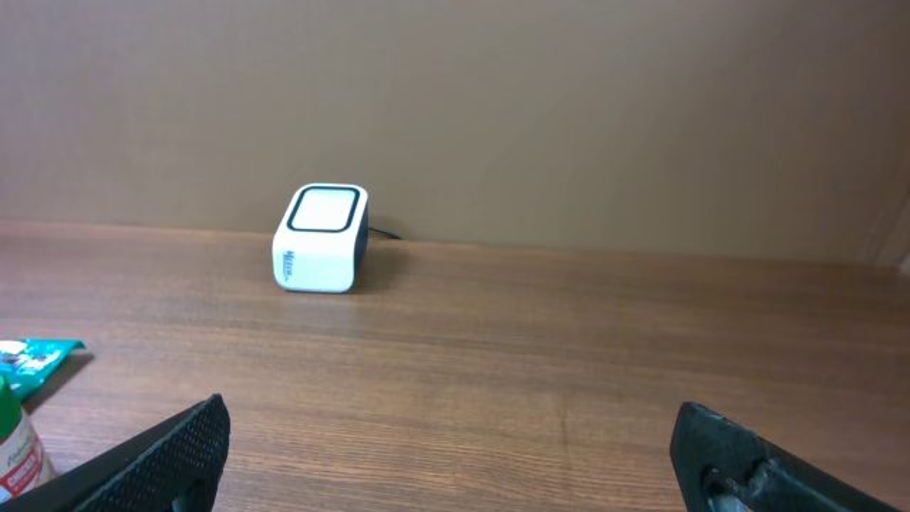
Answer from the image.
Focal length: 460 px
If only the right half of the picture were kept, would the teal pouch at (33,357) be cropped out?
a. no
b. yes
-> b
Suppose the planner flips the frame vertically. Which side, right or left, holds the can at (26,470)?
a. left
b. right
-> a
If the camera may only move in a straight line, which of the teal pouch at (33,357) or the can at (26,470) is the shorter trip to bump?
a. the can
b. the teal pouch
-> a
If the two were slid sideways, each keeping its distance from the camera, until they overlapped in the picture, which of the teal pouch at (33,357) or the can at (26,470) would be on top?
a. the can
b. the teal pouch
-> a
